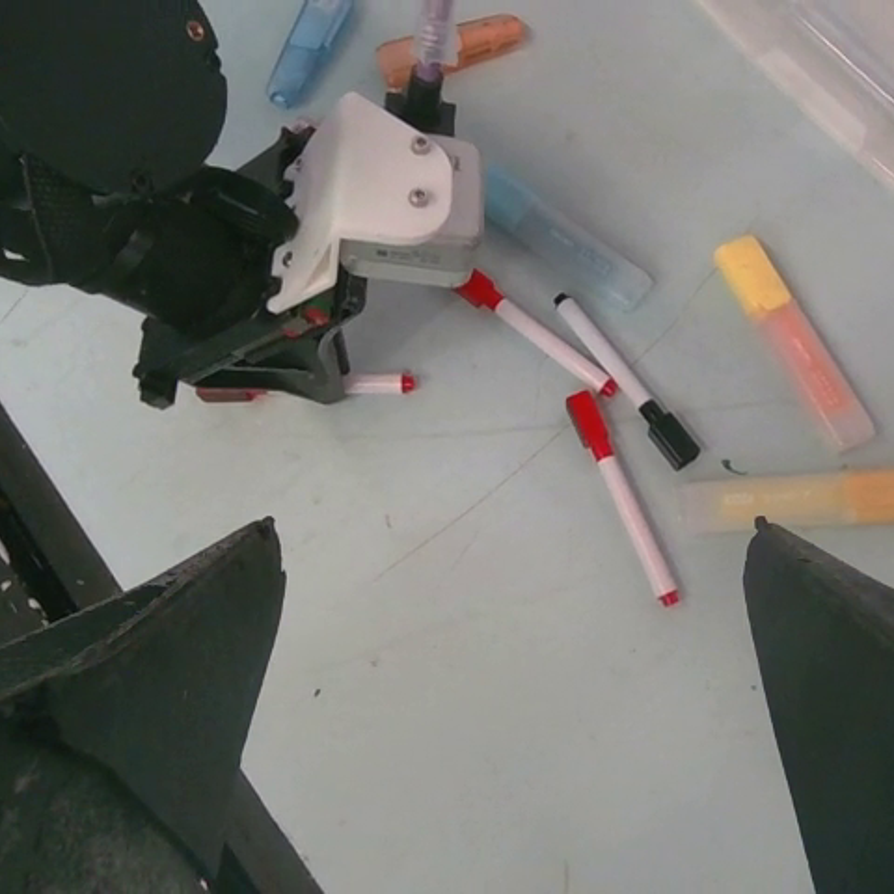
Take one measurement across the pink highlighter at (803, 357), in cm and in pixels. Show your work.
Actual size ~ 11.4 cm
Edge pixels: (730, 243), (859, 443)
Size in the image = sqrt((859 - 730)**2 + (443 - 243)**2) = 238 px
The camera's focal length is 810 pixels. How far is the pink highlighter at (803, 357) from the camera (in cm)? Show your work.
Distance from the camera = focal length * actual size / size in the image = 810 * 11.4 / 238 = 38.8 cm
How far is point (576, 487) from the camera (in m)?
0.373
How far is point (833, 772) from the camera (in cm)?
10.7
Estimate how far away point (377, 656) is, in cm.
35.3
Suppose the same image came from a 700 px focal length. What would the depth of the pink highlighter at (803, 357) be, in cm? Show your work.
Distance from the camera = focal length * actual size / size in the image = 700 * 11.4 / 238 = 33.5 cm
